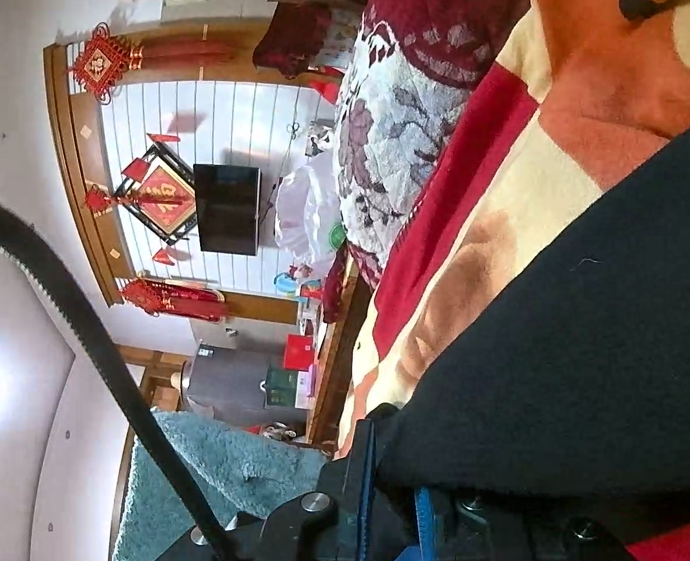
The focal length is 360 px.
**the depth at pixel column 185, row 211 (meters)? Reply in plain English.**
It's 2.39 m away.

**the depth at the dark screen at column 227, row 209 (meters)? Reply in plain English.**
It's 2.32 m away.

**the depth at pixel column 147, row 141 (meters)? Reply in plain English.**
It's 2.00 m away.

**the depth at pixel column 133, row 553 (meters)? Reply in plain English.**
It's 0.53 m away.

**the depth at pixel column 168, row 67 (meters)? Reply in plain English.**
It's 1.60 m away.

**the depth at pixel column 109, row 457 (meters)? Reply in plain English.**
It's 2.83 m away.

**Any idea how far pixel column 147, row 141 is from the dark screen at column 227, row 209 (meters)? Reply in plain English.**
About 0.76 m.

